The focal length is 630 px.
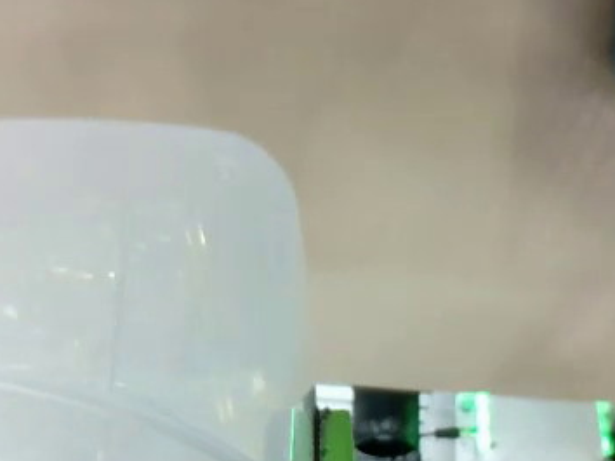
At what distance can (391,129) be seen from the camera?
0.352 meters

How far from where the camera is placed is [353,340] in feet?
1.503

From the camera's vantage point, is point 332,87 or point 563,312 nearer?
point 332,87

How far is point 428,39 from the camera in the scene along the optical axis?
316mm

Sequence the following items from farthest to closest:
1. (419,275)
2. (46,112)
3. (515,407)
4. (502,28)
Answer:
1. (515,407)
2. (419,275)
3. (46,112)
4. (502,28)

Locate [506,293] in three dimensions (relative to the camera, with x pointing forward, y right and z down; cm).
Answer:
(41.6, 13.6, 4.1)

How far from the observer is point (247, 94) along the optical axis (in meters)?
0.347

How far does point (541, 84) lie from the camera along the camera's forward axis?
0.324 m

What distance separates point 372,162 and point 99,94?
0.541 feet

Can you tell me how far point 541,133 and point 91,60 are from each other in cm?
25.8

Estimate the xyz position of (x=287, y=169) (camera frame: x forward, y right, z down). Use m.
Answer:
(0.375, -0.012, -0.036)

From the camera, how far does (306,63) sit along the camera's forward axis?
33.3 centimetres

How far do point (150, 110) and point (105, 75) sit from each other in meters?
0.034

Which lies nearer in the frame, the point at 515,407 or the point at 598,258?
the point at 598,258

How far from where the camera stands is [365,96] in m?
0.342

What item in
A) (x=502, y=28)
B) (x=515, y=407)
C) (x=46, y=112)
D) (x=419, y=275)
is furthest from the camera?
(x=515, y=407)

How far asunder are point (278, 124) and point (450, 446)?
48.8 cm

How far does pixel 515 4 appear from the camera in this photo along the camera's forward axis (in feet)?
0.980

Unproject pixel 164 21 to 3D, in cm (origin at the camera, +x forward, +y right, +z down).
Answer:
(32.3, -7.6, -11.4)

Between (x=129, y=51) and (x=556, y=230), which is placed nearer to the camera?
(x=129, y=51)

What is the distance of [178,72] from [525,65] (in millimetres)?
189

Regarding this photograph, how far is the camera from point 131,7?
0.319m

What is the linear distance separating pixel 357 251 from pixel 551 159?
137 mm
